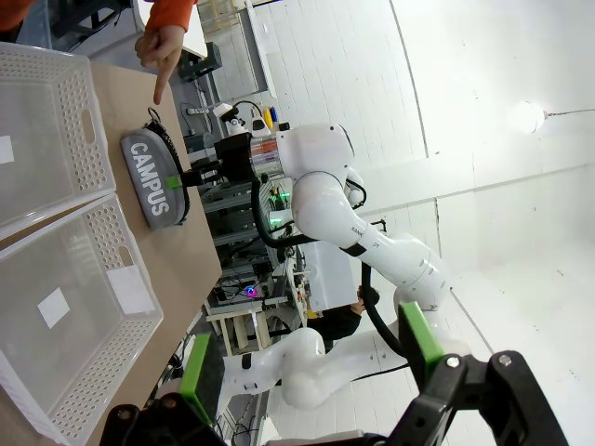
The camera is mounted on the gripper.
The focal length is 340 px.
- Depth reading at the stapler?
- This photo doesn't show any stapler.
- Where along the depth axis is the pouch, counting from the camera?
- 63 cm.
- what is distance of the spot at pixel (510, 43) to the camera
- 317 cm.
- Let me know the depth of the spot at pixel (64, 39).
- 134 cm.
